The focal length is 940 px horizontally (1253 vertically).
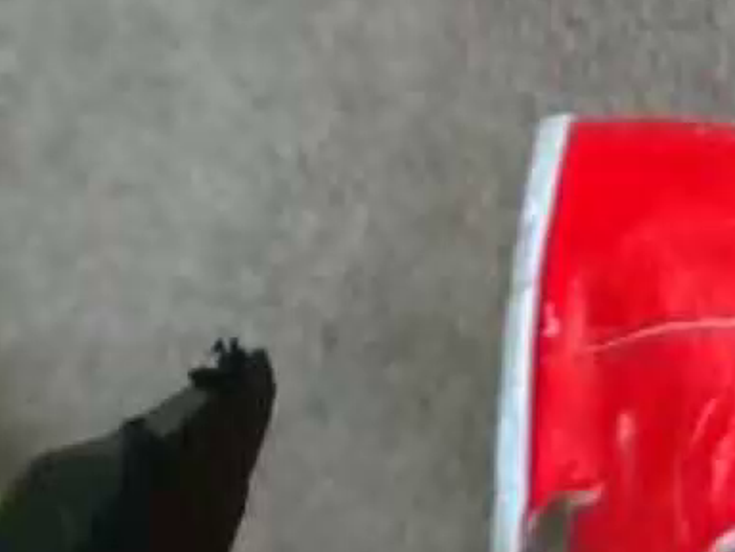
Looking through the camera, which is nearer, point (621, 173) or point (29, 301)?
point (621, 173)

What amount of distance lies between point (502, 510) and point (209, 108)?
0.281 feet

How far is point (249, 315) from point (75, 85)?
0.173 ft

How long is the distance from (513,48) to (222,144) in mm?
58

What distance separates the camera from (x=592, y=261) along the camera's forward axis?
149mm

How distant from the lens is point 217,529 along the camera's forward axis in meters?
0.12

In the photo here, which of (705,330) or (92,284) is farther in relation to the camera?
(92,284)

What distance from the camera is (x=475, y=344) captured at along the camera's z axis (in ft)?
0.56

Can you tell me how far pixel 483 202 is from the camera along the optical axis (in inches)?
6.99

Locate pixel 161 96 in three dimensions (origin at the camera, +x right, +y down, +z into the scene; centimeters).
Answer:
(-3.8, -2.6, 20.0)

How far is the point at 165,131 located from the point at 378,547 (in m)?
0.08

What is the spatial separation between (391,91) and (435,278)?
1.22 inches

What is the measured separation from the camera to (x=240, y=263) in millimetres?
186

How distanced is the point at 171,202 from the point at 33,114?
33 millimetres

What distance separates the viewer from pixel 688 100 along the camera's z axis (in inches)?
6.83

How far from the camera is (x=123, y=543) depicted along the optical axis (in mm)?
96

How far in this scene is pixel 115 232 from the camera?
0.637 feet

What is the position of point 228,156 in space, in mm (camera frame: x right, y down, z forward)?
(-25, -17, 193)

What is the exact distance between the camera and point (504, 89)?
18.3cm

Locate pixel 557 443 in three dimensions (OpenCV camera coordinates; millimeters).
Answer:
(30, 20, 144)

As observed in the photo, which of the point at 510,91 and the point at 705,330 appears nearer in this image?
the point at 705,330
